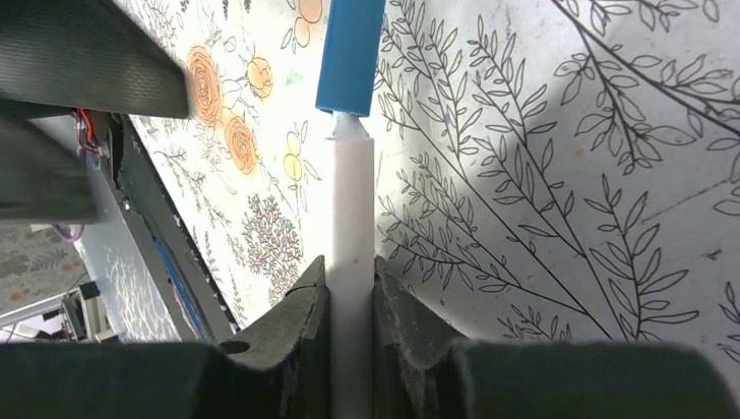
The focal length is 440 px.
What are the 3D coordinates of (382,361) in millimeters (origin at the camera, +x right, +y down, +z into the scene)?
(2, 28, 81)

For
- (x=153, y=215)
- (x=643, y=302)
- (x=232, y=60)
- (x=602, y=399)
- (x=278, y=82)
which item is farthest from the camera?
(x=153, y=215)

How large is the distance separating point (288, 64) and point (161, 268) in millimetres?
270

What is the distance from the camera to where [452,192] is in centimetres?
12.0

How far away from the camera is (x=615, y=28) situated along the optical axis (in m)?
0.082

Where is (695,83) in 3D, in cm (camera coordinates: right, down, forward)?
(5.5, -2.1, 7.6)

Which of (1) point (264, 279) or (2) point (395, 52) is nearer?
(2) point (395, 52)

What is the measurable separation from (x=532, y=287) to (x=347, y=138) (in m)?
0.058

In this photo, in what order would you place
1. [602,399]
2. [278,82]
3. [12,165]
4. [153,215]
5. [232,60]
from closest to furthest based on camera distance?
[602,399] < [12,165] < [278,82] < [232,60] < [153,215]

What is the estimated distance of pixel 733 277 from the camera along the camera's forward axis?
80mm

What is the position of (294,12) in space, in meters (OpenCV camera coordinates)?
(-0.026, -0.067, 0.149)

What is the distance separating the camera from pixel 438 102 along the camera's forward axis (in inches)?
4.55

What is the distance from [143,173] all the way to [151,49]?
0.263 meters

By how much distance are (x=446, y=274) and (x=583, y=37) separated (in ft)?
0.233

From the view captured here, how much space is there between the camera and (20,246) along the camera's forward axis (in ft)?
6.421

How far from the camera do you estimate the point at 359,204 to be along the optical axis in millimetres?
106

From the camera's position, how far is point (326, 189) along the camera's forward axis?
0.347 ft

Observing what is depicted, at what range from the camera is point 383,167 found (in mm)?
137

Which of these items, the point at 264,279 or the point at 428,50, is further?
the point at 264,279

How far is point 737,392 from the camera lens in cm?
8.4

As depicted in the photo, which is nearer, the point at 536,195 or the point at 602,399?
the point at 602,399

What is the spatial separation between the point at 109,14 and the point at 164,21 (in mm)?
154

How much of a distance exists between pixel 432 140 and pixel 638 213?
0.052m
